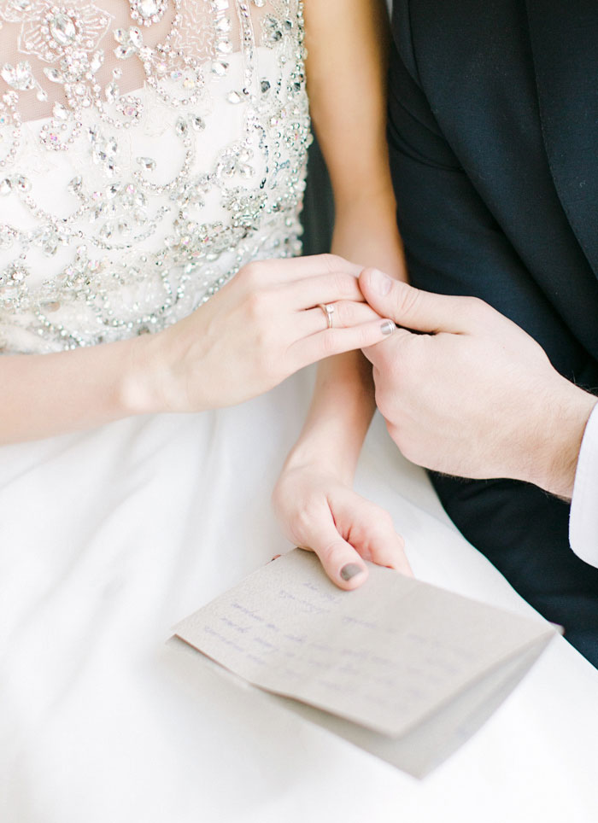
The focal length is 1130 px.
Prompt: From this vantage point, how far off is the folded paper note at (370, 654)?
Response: 60.2 cm

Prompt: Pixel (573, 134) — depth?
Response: 74.1 cm

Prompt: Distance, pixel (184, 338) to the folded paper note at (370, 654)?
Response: 26.8 cm

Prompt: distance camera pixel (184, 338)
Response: 76.5 cm

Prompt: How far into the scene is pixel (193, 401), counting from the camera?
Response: 77.2 cm

